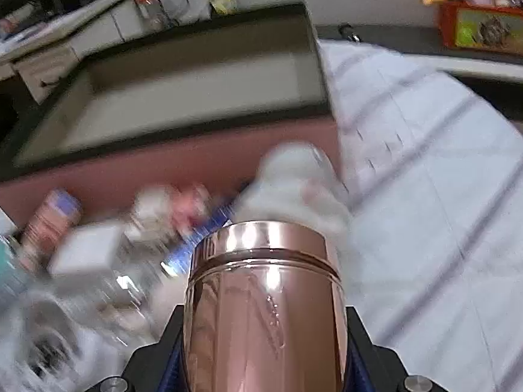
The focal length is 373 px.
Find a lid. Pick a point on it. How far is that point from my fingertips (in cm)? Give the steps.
Where the fingertips would meet: at (265, 326), depth: about 12.9 cm
Lid: at (263, 241), depth: about 10.0 cm
Forward = object depth - fingertip depth = 10.0 - 12.9 = -2.9 cm
Right of the fingertips: about -0.1 cm
Down from the fingertips: about -3.2 cm
Straight-line distance = sqrt(forward^2 + right^2 + down^2) = sqrt((-2.9)^2 + (-0.1)^2 + (-3.2)^2) = 4.3 cm
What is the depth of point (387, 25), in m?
1.139
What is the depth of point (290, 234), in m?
0.102
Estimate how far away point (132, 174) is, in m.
0.237
